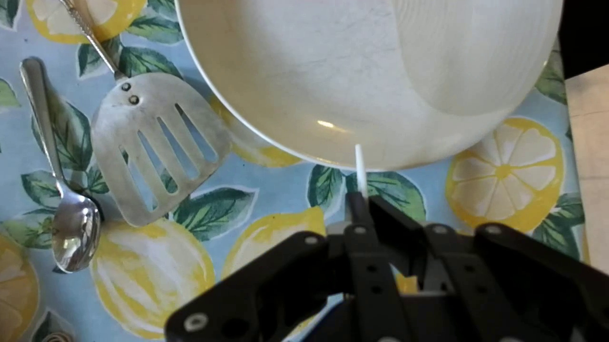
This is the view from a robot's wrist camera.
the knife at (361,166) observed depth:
17.9cm
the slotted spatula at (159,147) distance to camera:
19.7cm
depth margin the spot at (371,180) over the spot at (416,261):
12.0cm
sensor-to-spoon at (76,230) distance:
19.2cm
